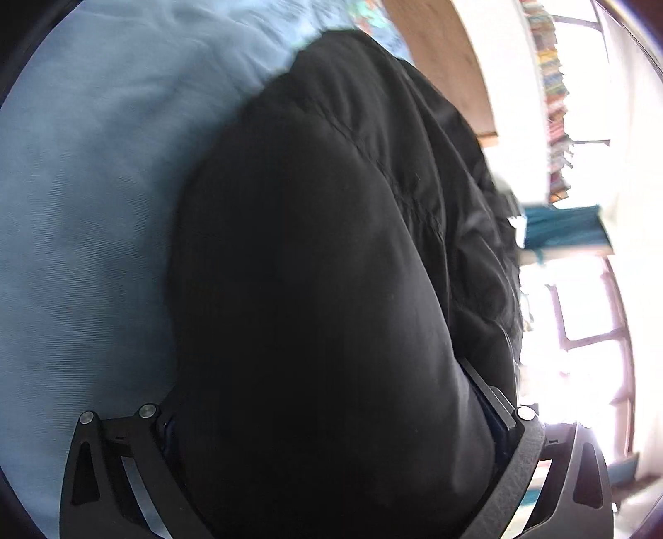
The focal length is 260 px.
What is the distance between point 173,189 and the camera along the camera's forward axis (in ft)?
0.303

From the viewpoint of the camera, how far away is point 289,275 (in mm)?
71

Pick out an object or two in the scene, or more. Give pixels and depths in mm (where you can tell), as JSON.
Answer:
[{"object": "bookshelf", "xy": [555, 104]}, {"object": "wooden headboard", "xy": [439, 54]}, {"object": "light blue bedspread", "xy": [83, 207]}, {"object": "teal curtain", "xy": [564, 228]}, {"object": "folded black puffer jacket", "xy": [315, 257], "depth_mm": 71}]

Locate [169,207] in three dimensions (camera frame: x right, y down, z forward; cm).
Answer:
(-7.3, -3.3, 9.1)

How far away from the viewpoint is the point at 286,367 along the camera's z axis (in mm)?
68

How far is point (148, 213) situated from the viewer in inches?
3.24

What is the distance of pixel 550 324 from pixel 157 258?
2.526 meters

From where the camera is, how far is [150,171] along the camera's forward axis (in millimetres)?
82

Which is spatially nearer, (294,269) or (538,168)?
(294,269)

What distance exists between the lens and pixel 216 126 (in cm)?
11.0

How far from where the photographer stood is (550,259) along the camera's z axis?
1.688 metres

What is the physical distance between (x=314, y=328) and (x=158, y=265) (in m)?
0.071

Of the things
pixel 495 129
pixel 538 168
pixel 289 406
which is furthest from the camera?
pixel 538 168

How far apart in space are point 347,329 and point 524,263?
94.78 inches

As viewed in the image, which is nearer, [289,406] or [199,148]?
[289,406]

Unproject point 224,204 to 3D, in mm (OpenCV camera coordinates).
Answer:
(-39, -27, 80)

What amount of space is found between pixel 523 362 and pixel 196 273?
2136 mm

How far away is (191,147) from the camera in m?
0.099
